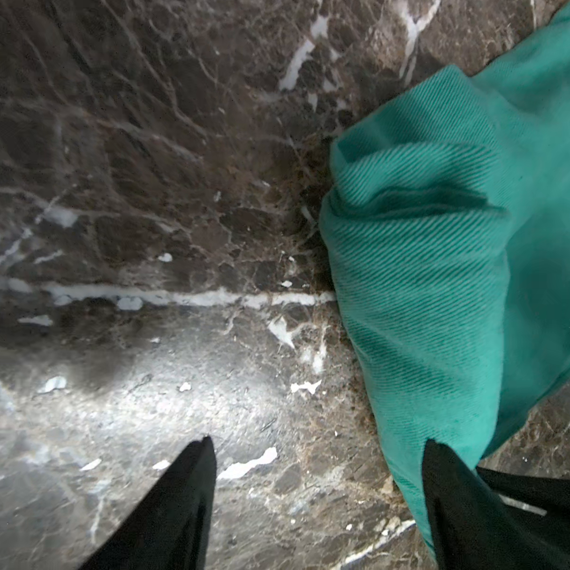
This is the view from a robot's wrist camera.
### Say whether the arm needs to shift left or right to align with the fabric at pixel 490,240.
right

### Tell me whether the jaws would still fall short of the fabric at pixel 490,240 once pushed 4 cm along their axis. Write 1 for yes and 0 for no.
1

### Which direction along the image's vertical axis must the gripper shift to point at the fabric at pixel 490,240?
up

